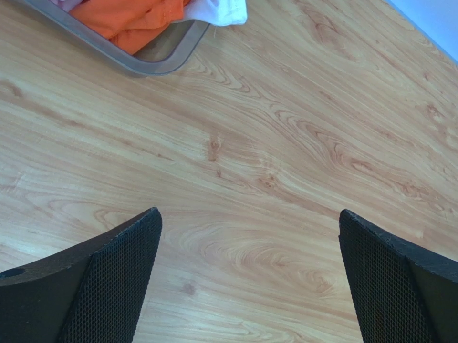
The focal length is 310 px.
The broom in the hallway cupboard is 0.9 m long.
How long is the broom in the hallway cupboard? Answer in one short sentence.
The broom is 0.9 m long.
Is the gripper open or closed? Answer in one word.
Open
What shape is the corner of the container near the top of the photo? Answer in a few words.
Rounded
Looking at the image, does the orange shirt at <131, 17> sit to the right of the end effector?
no
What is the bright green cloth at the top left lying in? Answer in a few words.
The bright cloth is orange, in a grey container.
